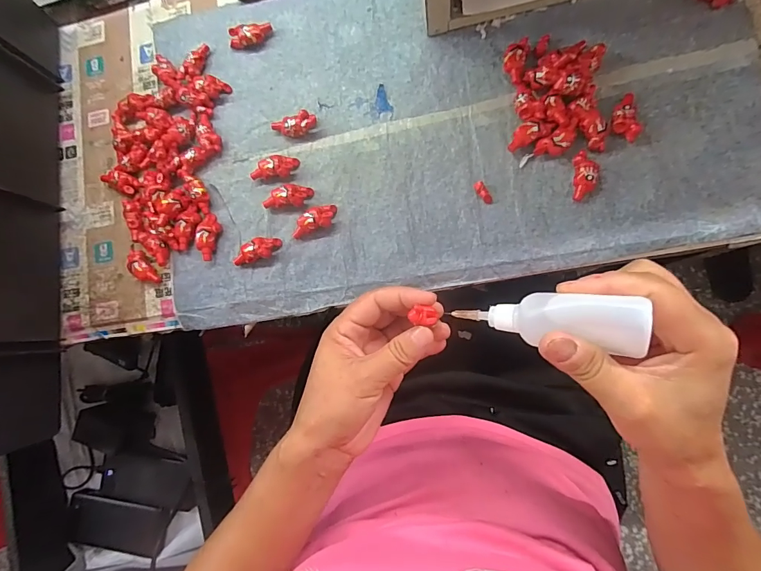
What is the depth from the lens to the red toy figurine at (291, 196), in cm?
34.6
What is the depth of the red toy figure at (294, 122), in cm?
35.2
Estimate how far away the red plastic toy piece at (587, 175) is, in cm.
30.9
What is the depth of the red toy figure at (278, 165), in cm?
35.1
